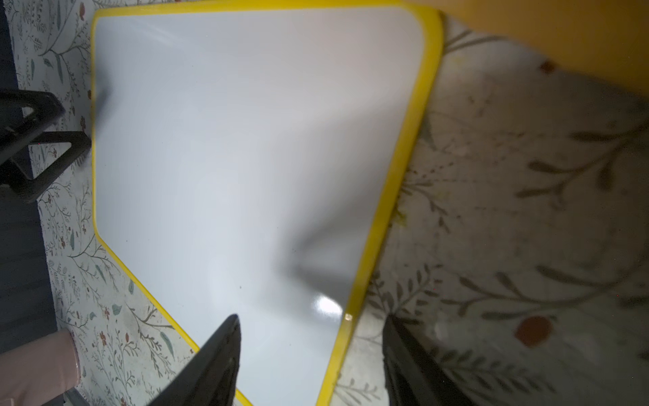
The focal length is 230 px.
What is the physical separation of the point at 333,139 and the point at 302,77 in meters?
0.032

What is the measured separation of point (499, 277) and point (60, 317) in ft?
2.053

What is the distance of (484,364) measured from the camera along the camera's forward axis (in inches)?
3.15

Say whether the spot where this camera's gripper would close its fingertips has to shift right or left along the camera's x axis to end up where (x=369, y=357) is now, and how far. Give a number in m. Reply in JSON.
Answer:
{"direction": "right", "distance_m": 0.024}

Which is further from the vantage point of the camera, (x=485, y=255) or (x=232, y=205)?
(x=232, y=205)

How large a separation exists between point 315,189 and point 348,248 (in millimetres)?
30

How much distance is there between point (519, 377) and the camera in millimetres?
75

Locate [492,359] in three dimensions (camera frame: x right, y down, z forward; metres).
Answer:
(0.062, 0.052, 0.079)

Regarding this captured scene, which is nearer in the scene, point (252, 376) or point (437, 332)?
point (437, 332)

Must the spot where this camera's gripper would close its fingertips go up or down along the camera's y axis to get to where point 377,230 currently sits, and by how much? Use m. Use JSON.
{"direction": "up", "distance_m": 0.038}

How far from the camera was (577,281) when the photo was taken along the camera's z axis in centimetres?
6.6

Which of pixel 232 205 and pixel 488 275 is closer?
pixel 488 275

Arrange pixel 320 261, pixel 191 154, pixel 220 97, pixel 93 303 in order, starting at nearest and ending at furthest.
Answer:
pixel 320 261 → pixel 220 97 → pixel 191 154 → pixel 93 303

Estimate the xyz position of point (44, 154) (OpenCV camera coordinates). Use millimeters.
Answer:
(-425, -65, 357)

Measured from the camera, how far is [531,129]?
0.069 m

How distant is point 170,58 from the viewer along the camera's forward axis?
159 mm

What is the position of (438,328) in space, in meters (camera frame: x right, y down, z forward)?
(0.047, 0.046, 0.087)

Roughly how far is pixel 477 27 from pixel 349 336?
0.122 m

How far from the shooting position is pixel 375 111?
9.1 centimetres

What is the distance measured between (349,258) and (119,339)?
314 millimetres

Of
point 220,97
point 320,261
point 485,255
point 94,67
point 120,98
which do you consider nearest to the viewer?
point 485,255

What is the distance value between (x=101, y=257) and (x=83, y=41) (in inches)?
8.67

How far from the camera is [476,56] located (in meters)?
0.074

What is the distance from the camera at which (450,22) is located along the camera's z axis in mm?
76

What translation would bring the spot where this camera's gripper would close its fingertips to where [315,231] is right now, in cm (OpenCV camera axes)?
(0.0, -3.6, 1.6)

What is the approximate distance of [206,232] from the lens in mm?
155

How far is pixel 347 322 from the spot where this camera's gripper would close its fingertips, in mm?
19
